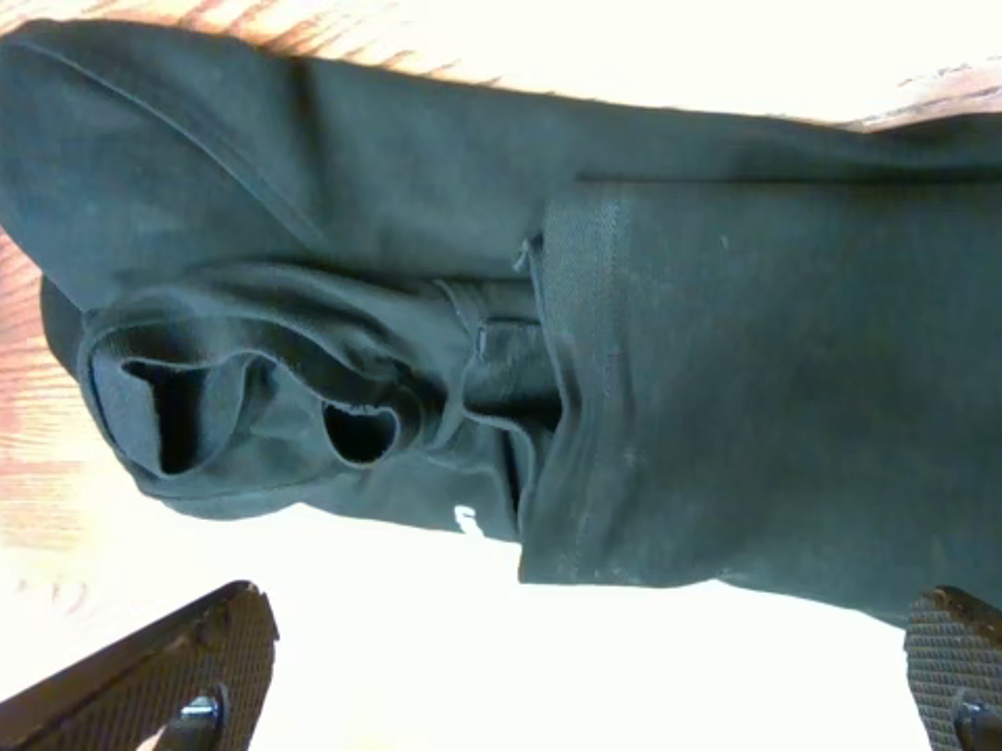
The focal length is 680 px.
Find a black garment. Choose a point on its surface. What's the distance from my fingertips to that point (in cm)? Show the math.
Where the fingertips would meet: at (587, 621), depth ≈ 9.5 cm
Black garment: at (833, 372), depth ≈ 20.5 cm
Ahead = object depth - fingertip depth = 20.5 - 9.5 = 11.0 cm
Right of the fingertips ≈ 7.5 cm
Down from the fingertips ≈ -3.5 cm
Total distance = √(ahead² + right² + down²) = √(11.0² + 7.5² + (-3.5)²) = 13.8 cm
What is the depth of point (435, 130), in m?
0.22
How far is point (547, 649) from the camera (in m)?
0.32
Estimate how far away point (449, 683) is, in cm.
35.1
